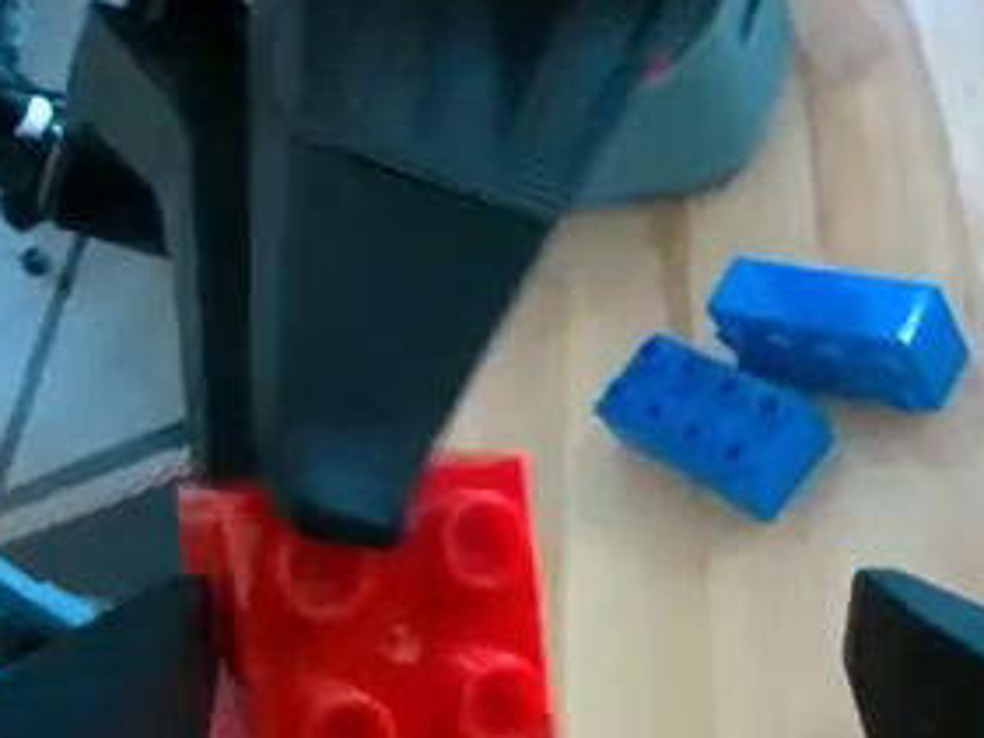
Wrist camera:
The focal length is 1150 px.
If the red block seen at <383, 690> were picked up and set down at the blue block seen at <719, 424>, it would have traveled across the image to the right.
In image terms, the vertical direction the blue block seen at <719, 424> must move to reach the red block seen at <383, 690> is down.
In distance from the camera, the red block seen at <383, 690> compared with the blue block seen at <719, 424> is closer.
